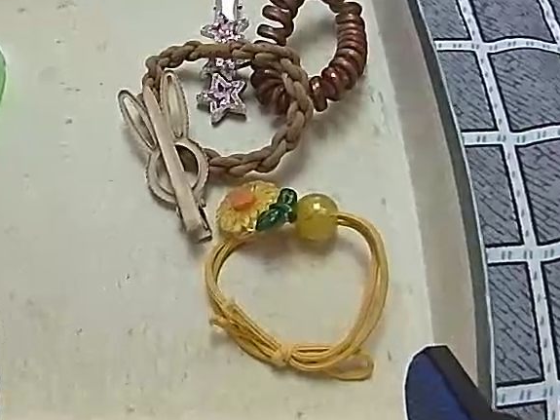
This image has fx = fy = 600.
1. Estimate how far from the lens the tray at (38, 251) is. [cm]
Roughly 18.2 centimeters
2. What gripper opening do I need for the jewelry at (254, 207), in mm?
Roughly 52 millimeters
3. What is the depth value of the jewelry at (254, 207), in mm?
Roughly 170 millimeters
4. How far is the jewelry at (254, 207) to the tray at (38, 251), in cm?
Roughly 6.8 centimeters
